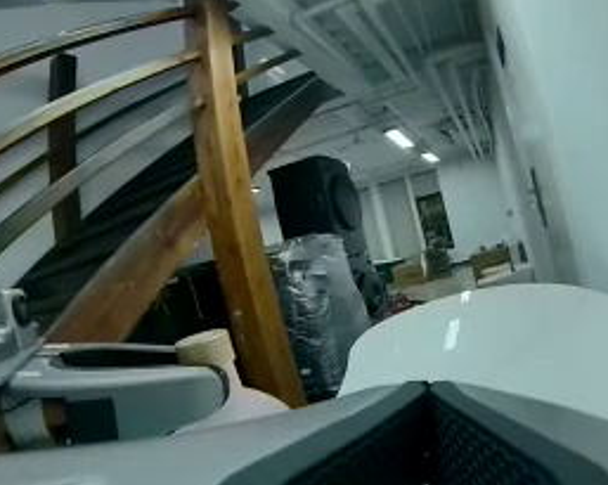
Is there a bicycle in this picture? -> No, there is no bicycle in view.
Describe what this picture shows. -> A tilted indoor view shows a staircase with a wooden post and curved rails, a black box-shaped object on top of a plastic-wrapped stack, a smooth white surface in front, and a room with ceiling lights beyond.
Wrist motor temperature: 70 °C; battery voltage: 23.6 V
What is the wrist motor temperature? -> 70 °C
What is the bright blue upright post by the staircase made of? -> The post is brown, and looks like wood.
What distance is the curved wooden railing located at (233,204) from the camera at? -> It's about 1.44 meters away.
